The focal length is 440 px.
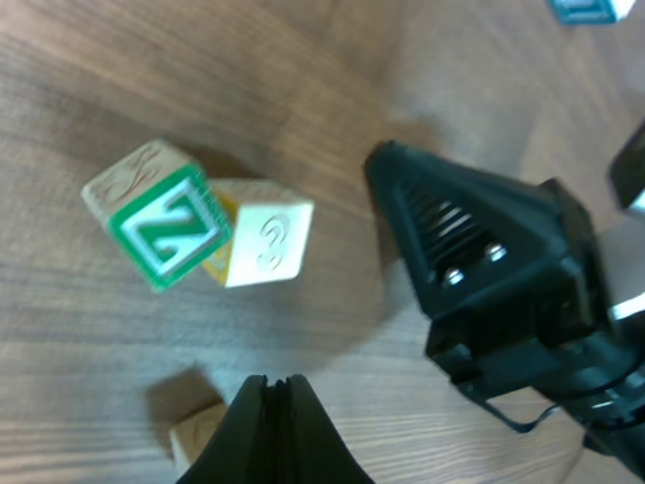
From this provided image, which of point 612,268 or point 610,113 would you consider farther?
point 610,113

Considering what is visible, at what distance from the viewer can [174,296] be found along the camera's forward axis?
0.547ft

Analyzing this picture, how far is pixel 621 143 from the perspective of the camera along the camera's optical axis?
1.230 ft

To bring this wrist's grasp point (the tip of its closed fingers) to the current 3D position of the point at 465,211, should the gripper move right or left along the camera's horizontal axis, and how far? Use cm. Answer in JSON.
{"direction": "right", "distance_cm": 6.8}

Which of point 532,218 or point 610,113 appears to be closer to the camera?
point 532,218

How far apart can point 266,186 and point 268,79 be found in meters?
0.038

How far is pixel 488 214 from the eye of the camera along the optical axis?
0.179 metres

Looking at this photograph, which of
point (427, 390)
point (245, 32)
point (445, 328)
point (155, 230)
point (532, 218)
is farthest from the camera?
point (427, 390)

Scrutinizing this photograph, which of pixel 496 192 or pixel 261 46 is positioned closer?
pixel 261 46

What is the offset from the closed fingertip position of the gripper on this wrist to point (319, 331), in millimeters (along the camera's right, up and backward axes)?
(8, -13, -135)

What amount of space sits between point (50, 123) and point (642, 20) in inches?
14.53

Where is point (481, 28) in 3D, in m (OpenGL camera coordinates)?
(0.076, 0.102, -0.216)

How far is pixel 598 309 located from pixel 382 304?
4.32 inches

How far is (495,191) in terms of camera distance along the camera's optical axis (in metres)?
0.184

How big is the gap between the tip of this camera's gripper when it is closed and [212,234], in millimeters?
57

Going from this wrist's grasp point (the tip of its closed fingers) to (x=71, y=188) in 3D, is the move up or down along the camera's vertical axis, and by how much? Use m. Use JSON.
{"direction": "up", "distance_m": 0.050}

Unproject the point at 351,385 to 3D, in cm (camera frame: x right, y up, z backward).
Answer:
(1.7, -8.8, -27.0)

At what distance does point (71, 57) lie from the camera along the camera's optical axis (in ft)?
0.379

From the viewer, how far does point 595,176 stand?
37.0 centimetres

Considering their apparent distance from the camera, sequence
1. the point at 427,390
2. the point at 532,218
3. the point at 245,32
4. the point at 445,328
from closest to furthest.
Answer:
1. the point at 245,32
2. the point at 532,218
3. the point at 445,328
4. the point at 427,390

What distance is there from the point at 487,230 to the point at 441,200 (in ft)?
0.072

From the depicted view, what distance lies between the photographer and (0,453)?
146 millimetres

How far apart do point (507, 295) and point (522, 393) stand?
345 millimetres

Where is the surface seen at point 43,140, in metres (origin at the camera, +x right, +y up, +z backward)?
(-0.081, 0.029, -0.119)

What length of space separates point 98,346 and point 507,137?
24.3 cm

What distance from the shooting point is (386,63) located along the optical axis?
0.616 feet

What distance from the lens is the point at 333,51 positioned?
169mm
